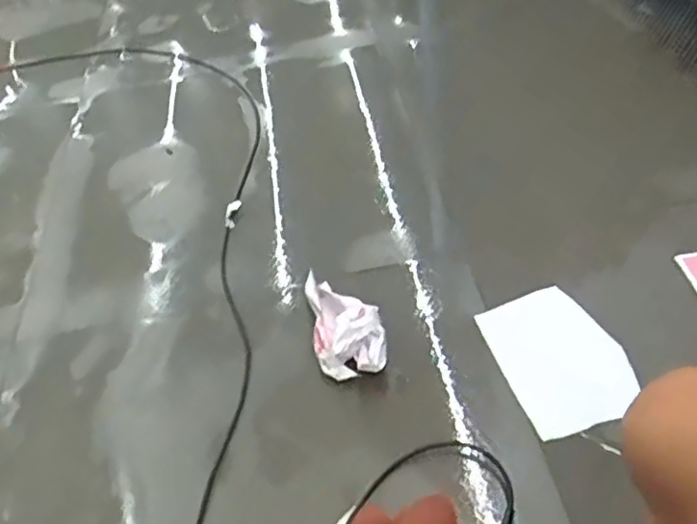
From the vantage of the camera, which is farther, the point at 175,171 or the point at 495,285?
the point at 175,171

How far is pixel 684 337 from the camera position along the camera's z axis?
3.900 ft

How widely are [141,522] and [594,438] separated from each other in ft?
2.010

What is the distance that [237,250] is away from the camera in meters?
1.191

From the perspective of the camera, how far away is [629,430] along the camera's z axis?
1.252ft

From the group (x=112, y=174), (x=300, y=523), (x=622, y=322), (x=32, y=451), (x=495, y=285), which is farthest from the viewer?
(x=112, y=174)

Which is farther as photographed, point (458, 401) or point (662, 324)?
point (662, 324)

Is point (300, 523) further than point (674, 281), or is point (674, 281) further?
point (674, 281)

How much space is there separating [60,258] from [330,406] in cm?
60.7

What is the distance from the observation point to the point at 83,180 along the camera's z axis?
134.3 cm

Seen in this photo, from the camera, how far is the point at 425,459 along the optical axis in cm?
87.8

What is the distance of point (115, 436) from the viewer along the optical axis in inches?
37.96

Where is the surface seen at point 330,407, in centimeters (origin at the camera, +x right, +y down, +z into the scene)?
(-2.5, 21.4, 95.8)

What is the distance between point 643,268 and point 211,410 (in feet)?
2.562

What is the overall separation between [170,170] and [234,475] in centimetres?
71.7

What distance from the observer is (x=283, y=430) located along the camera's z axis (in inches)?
37.38

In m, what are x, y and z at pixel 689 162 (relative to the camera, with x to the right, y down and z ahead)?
(0.687, -0.200, 1.233)

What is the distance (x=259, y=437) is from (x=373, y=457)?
16.9 centimetres

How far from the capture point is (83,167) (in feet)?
4.427

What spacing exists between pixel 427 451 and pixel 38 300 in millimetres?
733

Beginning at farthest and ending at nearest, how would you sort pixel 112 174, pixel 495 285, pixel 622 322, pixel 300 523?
pixel 112 174 > pixel 622 322 > pixel 495 285 > pixel 300 523

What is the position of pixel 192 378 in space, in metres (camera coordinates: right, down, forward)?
(-0.241, 0.179, 1.018)

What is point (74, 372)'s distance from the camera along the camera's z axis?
1.043 meters
